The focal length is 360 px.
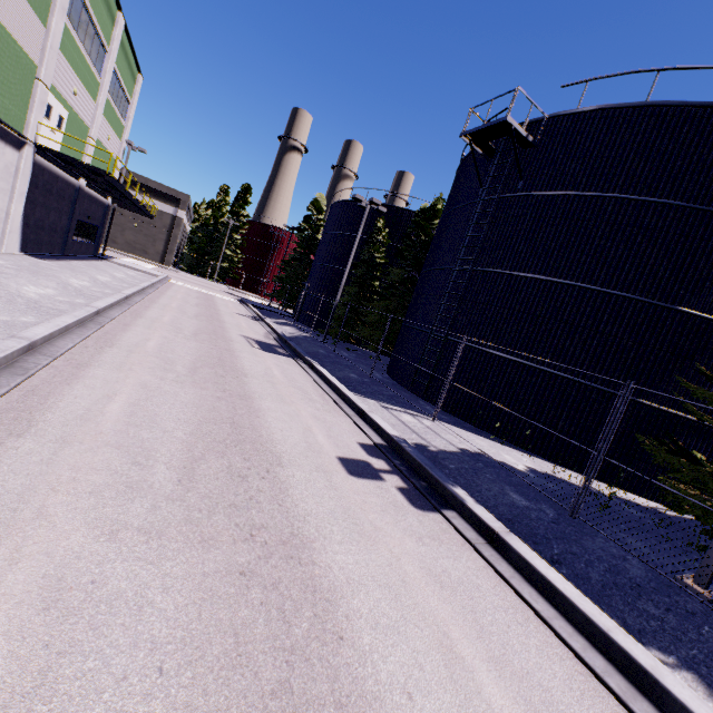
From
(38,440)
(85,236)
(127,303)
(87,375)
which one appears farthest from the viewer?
(85,236)

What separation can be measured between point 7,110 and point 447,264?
18.8 meters

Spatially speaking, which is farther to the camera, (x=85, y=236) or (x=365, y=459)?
(x=85, y=236)

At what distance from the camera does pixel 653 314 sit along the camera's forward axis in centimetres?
1143

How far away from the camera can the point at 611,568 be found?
6.18 m

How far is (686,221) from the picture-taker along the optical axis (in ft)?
36.6

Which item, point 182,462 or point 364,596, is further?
point 182,462

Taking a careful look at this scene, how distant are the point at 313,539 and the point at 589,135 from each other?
15.7 metres

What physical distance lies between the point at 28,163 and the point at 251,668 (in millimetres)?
22124

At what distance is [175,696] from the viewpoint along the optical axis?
2332mm

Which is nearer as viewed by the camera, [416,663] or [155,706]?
[155,706]

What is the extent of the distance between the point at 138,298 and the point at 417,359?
44.9 feet

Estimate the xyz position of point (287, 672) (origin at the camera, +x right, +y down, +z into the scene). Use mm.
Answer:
(-523, 2409, 2719)

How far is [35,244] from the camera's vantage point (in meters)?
19.3

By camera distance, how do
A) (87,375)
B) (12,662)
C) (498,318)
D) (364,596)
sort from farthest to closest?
(498,318) → (87,375) → (364,596) → (12,662)

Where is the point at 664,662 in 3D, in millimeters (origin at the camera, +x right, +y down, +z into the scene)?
(3983, 3954, 4609)

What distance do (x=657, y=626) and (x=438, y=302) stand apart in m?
13.1

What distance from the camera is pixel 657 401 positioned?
37.6 ft

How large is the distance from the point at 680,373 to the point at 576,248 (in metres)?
5.14

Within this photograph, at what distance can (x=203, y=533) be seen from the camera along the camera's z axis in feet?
12.5

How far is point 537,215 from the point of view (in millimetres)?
13438

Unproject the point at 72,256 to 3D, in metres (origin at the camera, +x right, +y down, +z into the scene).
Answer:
(-19.52, -6.87, 24.55)

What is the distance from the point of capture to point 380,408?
12430 mm
